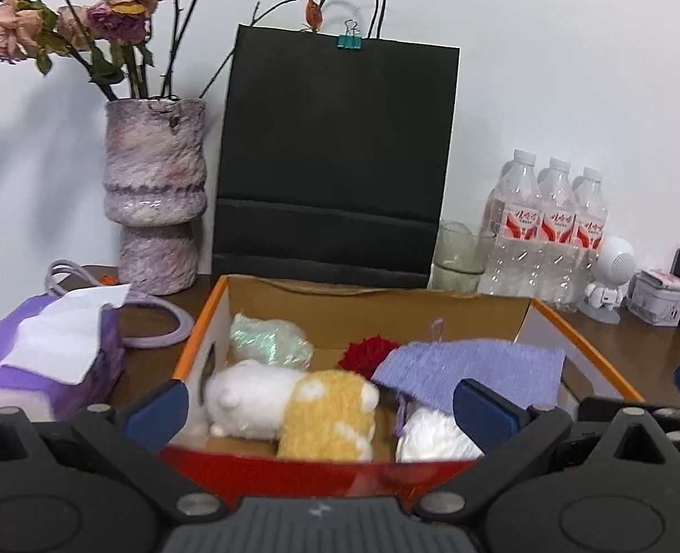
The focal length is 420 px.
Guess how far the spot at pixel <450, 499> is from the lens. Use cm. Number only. 6.1
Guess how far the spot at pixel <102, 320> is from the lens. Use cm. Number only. 27.3
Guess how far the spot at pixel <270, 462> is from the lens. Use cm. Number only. 18.1
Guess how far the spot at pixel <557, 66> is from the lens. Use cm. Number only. 50.2
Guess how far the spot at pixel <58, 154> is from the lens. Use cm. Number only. 51.8
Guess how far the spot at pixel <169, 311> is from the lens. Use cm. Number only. 44.8
